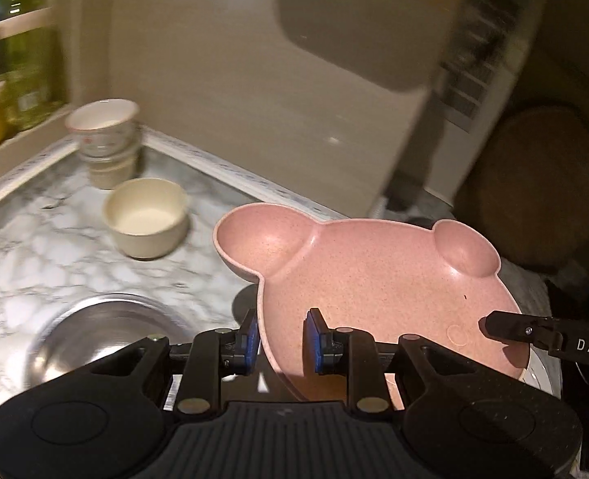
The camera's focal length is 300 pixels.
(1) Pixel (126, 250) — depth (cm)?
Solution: about 34.7 cm
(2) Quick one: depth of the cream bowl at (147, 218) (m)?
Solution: about 0.415 m
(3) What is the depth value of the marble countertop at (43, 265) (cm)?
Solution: about 31.1 cm
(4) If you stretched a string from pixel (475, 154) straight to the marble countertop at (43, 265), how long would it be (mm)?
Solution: about 735 mm
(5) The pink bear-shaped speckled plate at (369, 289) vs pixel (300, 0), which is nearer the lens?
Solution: the pink bear-shaped speckled plate at (369, 289)
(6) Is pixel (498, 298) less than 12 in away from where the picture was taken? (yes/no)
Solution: yes
